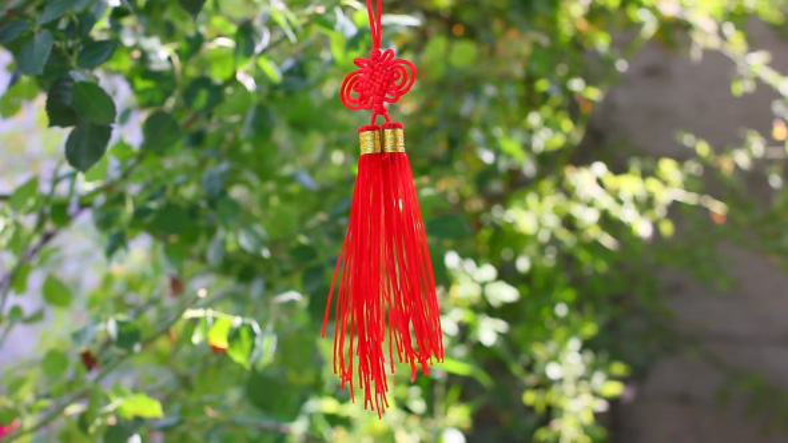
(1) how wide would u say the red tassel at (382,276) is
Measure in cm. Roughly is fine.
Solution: 4 cm.
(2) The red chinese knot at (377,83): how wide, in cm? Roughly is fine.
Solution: 3 cm.
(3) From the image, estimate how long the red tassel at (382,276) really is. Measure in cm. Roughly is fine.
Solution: 12 cm.
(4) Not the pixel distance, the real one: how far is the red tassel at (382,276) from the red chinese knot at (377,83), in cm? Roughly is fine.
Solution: 8 cm.
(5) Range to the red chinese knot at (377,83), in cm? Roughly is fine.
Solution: 49 cm.
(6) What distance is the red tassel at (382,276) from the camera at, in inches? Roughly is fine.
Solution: 20 in.
